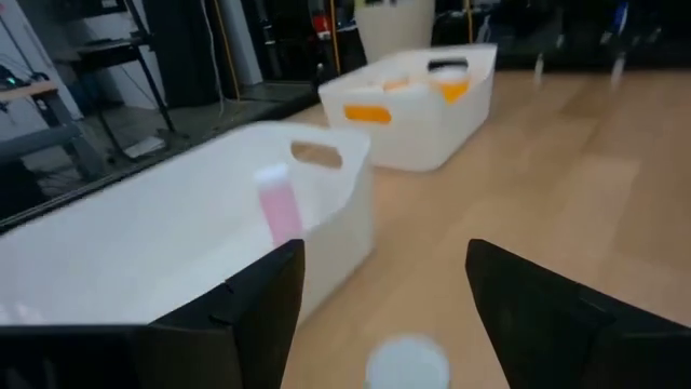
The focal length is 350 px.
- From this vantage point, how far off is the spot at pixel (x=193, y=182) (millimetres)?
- 272 mm
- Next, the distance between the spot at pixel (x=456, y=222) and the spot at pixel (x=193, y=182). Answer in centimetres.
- 20.5 cm
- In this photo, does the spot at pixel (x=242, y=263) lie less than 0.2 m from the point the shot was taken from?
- nope
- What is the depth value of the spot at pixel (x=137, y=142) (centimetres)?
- 326.0 cm
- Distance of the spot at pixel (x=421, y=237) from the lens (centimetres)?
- 25.7 cm
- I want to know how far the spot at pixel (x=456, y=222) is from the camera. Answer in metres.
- 0.266 m
